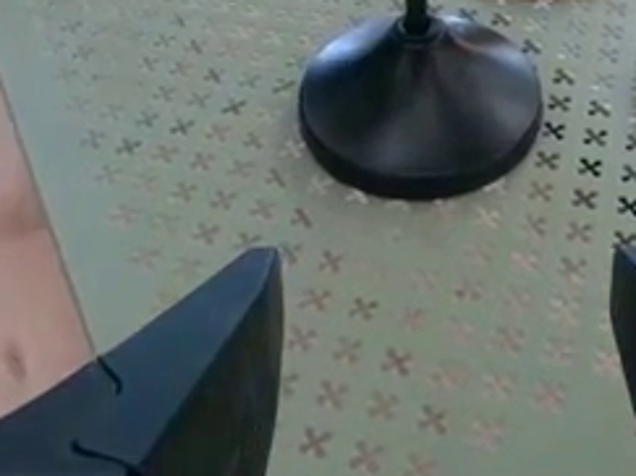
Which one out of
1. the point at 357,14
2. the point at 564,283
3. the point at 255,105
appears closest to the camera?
the point at 564,283

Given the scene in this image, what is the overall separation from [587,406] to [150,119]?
144 mm

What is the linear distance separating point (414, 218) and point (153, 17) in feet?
0.396

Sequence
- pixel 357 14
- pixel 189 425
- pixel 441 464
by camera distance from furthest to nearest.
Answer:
pixel 357 14 > pixel 441 464 > pixel 189 425

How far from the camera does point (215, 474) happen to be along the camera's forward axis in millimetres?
79

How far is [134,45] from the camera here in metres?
0.270

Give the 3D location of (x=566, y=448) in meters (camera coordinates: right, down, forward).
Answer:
(0.051, 0.042, 0.174)

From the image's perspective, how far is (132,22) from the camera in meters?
0.278

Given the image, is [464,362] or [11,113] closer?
[464,362]

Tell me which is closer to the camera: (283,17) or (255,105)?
(255,105)

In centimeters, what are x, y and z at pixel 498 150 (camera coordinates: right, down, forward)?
(4.7, -2.3, 21.5)

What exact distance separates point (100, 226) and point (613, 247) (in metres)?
0.129

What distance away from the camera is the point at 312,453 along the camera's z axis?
0.180 meters

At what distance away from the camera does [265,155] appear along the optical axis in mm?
235

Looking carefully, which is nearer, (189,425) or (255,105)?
(189,425)

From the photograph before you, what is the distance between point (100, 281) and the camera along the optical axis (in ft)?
0.704

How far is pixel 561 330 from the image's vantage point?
0.190 m

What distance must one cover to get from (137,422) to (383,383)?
4.96 inches

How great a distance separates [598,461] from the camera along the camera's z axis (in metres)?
0.171

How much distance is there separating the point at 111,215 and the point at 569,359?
12.1 centimetres

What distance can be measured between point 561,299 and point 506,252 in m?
0.018

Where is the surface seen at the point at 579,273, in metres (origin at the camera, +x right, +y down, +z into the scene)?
(0.062, 0.008, 0.199)

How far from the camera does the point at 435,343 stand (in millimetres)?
193
